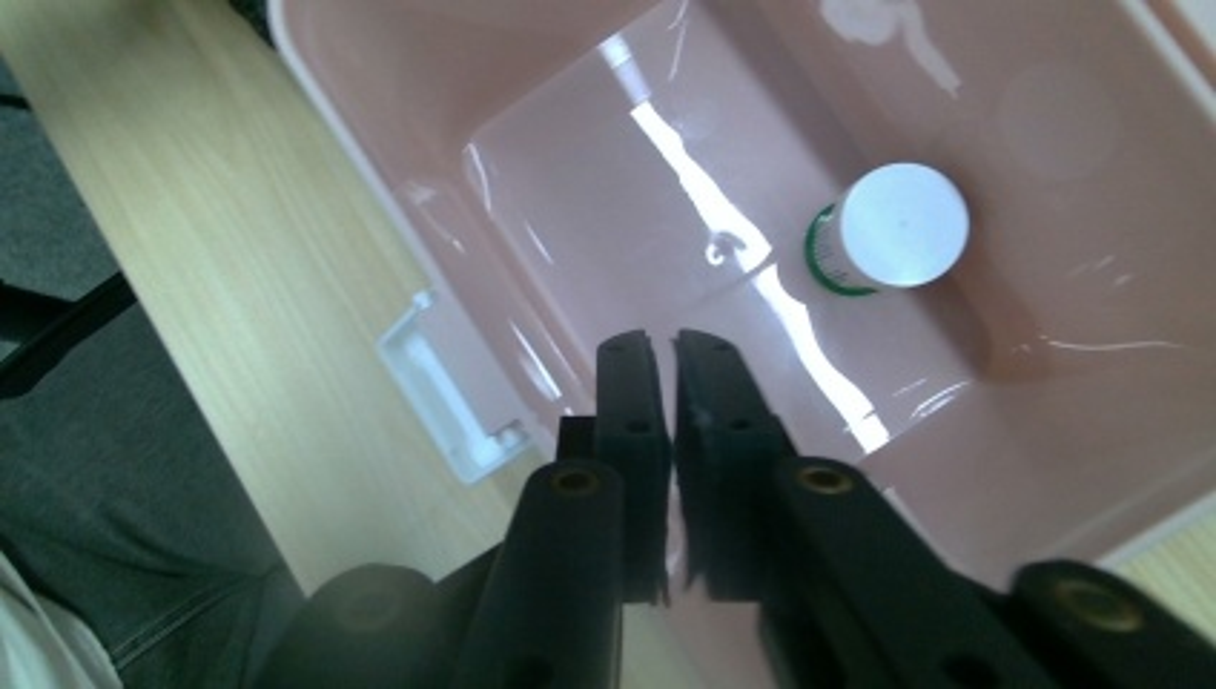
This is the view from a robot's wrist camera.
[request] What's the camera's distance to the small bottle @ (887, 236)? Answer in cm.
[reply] The camera sees the small bottle @ (887, 236) at a depth of 19.8 cm.
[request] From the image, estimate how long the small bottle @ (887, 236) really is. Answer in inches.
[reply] From one end to the other, the small bottle @ (887, 236) is roughly 2.3 in.
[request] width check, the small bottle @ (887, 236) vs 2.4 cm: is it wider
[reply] yes
